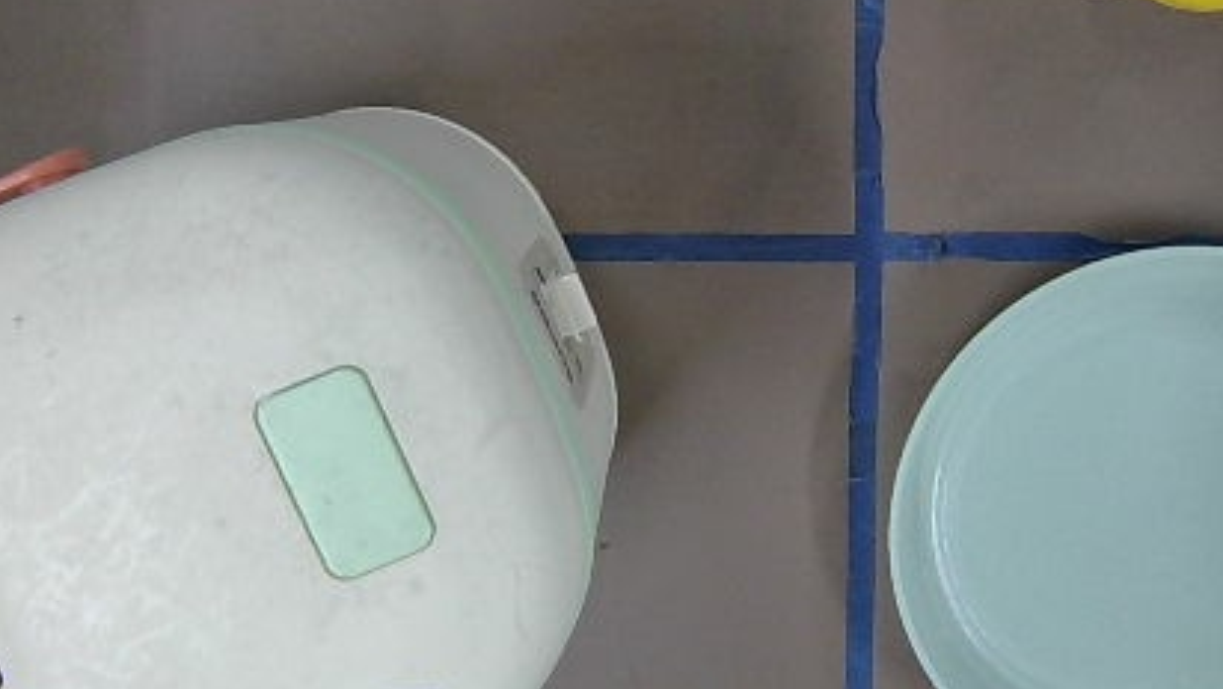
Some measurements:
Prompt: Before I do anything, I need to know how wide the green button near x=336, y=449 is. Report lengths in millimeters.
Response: 26 mm

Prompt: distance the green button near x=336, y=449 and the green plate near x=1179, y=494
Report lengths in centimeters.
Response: 31.7 cm

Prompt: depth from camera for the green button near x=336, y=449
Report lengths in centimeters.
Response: 30.1 cm

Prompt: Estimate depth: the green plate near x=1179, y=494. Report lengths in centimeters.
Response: 49.7 cm

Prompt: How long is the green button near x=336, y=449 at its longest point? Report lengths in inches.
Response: 1.7 in

